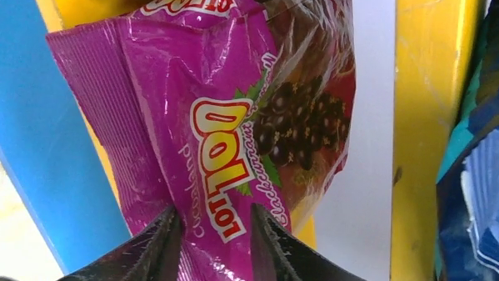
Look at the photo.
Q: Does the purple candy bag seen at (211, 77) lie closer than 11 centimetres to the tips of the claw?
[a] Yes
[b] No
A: a
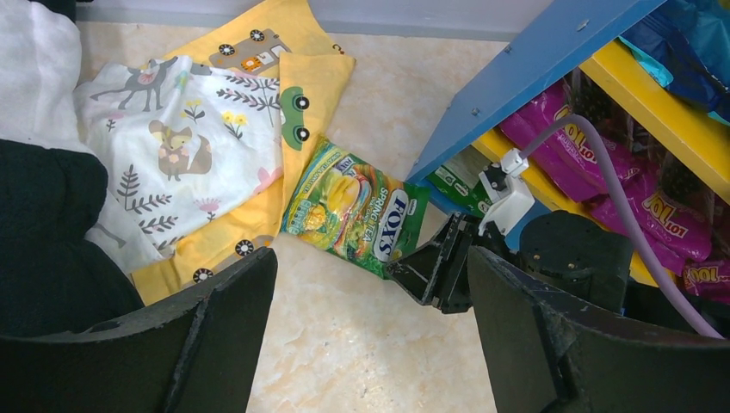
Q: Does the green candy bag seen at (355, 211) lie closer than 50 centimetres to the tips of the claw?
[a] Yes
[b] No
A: a
